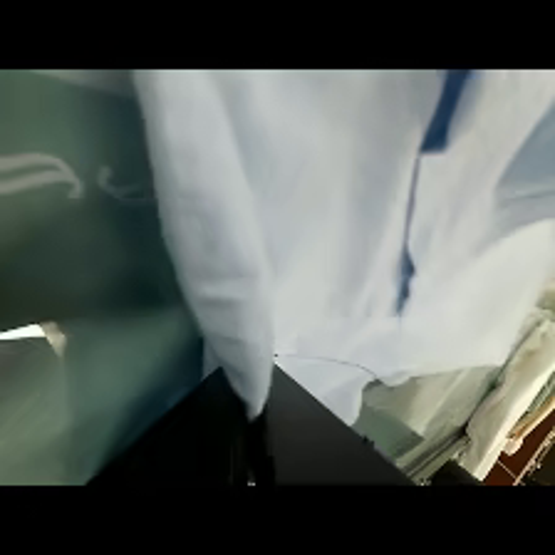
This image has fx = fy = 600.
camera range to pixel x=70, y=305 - 14 cm
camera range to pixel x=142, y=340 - 17 cm
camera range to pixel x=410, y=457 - 62 cm
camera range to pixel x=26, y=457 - 16 cm
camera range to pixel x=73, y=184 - 13 cm
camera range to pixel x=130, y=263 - 15 cm
